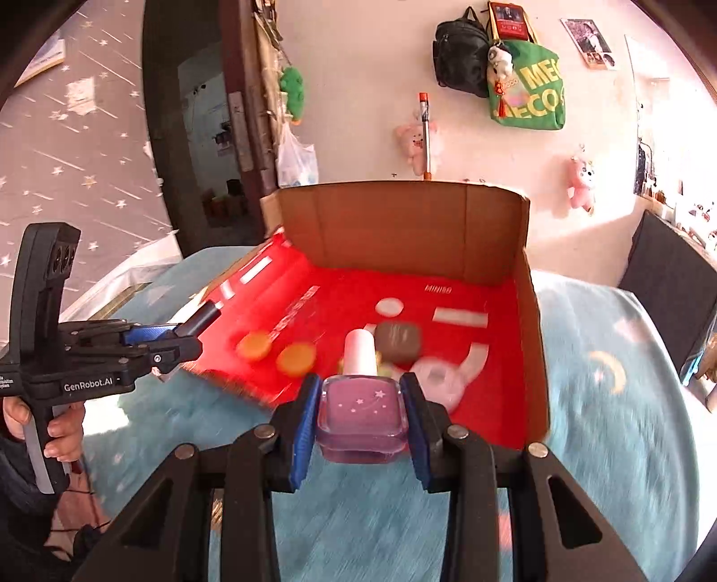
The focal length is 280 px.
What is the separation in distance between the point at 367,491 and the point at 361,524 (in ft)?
0.085

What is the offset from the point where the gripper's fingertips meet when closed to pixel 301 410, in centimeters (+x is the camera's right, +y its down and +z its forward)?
(-2.1, -0.3, -4.2)

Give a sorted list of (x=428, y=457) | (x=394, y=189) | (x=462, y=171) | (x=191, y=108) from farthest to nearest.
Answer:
(x=191, y=108)
(x=462, y=171)
(x=394, y=189)
(x=428, y=457)

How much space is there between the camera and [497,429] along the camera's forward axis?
7.24 inches

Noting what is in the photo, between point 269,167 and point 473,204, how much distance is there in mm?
640

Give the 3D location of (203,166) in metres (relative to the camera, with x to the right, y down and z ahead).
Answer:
(-2.702, -2.509, 3.716)

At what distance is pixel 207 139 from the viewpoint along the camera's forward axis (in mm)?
3405

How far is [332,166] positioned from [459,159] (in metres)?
0.624

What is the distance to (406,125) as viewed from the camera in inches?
39.02

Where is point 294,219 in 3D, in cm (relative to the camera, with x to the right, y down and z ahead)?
(-10.0, -14.2, 40.1)

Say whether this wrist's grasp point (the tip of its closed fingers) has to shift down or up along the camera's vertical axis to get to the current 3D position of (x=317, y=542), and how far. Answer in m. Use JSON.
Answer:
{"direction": "down", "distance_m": 0.122}

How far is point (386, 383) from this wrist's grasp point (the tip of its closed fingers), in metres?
0.025

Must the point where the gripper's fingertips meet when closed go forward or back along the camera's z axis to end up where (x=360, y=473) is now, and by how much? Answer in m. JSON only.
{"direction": "forward", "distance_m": 0.051}

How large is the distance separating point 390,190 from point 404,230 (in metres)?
0.056

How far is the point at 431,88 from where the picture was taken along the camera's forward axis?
2.768 feet

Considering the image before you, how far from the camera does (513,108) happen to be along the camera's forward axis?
26.51 inches

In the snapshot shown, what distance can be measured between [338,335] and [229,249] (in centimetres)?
44.6

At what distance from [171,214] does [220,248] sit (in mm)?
1739

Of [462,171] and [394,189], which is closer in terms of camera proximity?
[394,189]

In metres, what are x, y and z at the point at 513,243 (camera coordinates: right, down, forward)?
(0.190, -0.083, 0.293)

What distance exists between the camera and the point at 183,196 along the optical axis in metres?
1.783

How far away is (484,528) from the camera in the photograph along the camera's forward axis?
4.0 cm

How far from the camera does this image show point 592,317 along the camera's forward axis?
0.892 feet

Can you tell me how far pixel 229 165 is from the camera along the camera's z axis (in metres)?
3.580

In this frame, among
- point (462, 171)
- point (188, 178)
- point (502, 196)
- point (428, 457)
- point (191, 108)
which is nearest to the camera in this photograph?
point (428, 457)

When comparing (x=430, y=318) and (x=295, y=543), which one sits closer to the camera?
(x=295, y=543)
